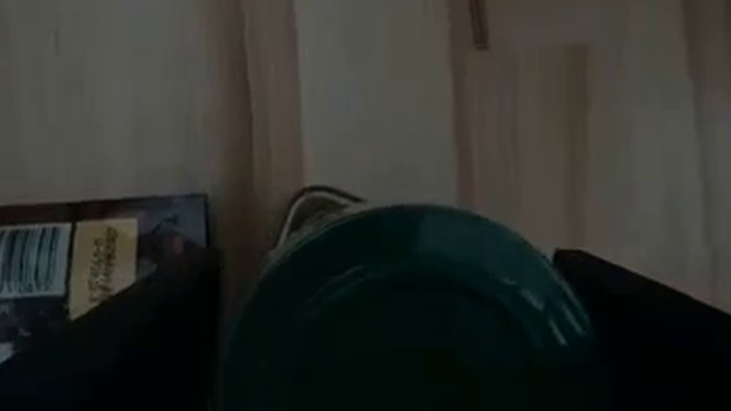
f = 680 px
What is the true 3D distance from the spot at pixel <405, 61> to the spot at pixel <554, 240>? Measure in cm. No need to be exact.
Around 6 cm, point to point.

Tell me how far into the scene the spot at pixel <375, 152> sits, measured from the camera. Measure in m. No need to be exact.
Roughly 0.18 m.

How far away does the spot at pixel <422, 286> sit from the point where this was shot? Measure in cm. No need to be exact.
8 cm, roughly.

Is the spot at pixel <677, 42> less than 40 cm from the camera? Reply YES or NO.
YES

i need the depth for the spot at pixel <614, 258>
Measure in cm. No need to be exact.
It's roughly 19 cm from the lens.

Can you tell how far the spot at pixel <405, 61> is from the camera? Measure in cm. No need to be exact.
Roughly 18 cm.

